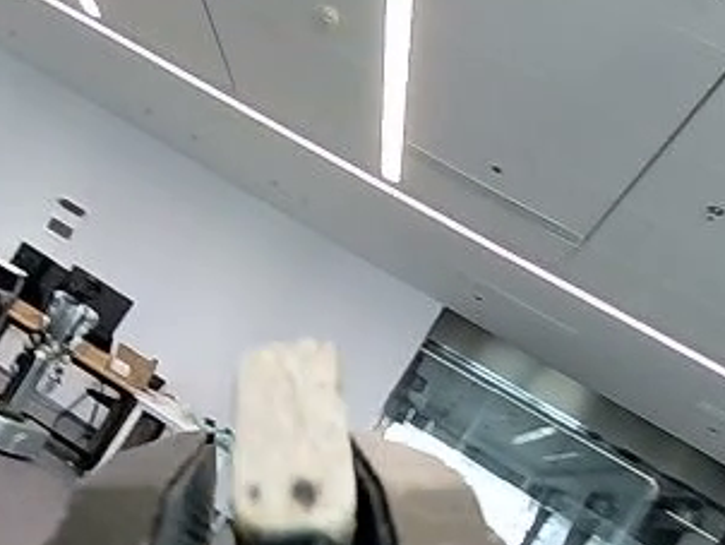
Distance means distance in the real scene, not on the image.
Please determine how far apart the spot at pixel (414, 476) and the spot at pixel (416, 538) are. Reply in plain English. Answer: The segment joining the spot at pixel (414, 476) and the spot at pixel (416, 538) has a length of 0.4 inches.
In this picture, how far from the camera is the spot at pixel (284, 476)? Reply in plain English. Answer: The spot at pixel (284, 476) lies at roughly 3.0 inches from the camera.
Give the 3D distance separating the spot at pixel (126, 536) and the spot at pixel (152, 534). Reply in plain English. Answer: The actual distance between the spot at pixel (126, 536) and the spot at pixel (152, 534) is close to 0.1 inches.
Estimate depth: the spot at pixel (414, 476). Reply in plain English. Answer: The camera is separated from the spot at pixel (414, 476) by 3.0 inches.
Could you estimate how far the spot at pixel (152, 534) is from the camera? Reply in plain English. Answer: In this image, the depth of the spot at pixel (152, 534) is roughly 2.5 inches.
